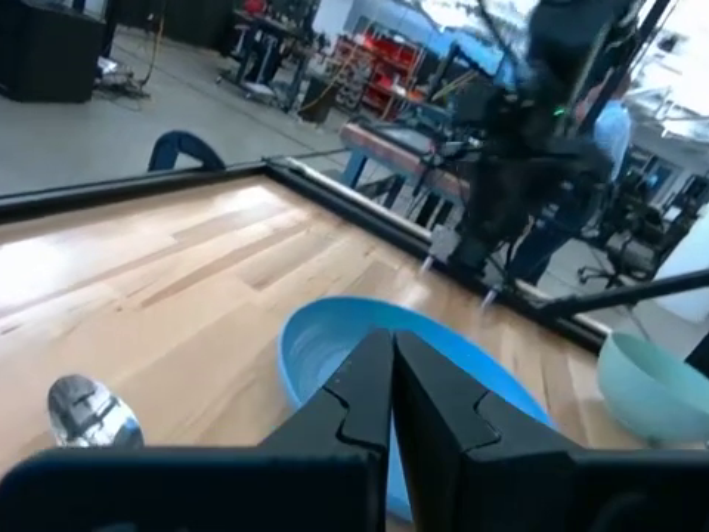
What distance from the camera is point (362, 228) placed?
0.779 m

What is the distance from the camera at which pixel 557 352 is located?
26.01 inches

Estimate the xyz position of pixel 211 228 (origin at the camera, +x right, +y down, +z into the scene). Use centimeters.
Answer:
(-16.4, -4.3, 54.9)

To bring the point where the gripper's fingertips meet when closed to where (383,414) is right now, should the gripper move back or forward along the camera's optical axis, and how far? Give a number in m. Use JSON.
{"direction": "back", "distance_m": 0.043}

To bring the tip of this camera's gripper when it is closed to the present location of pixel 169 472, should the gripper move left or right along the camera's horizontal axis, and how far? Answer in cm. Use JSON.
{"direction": "left", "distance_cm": 2.4}

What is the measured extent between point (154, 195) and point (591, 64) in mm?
475

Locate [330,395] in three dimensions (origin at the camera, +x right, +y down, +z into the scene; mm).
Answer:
(-4, 20, 72)

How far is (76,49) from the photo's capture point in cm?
308.5

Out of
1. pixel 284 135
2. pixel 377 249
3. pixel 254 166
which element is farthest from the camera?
pixel 284 135

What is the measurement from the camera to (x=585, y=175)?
439 millimetres

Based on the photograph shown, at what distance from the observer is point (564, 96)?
0.442m

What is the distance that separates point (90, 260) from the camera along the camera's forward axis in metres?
0.401

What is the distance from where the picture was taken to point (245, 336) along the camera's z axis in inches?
15.79

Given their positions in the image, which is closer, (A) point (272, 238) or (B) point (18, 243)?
(B) point (18, 243)

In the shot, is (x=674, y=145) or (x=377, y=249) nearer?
(x=377, y=249)

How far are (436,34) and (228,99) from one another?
6.737ft

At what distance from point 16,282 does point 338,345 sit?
0.826ft

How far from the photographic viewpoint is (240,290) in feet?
1.503

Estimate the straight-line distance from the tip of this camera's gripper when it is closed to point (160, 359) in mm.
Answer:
273

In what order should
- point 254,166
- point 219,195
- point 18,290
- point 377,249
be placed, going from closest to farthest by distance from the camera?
point 18,290
point 219,195
point 377,249
point 254,166

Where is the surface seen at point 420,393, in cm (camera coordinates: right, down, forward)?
(1.1, 2.1, 7.8)

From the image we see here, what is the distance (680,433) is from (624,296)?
0.816 ft

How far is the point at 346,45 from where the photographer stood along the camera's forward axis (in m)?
4.594

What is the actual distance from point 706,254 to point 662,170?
103.1 centimetres

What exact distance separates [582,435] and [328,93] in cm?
467.5

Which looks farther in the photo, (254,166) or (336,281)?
(254,166)

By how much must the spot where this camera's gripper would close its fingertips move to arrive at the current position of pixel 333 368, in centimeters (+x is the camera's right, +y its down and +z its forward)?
(-2.8, 6.6, 29.0)
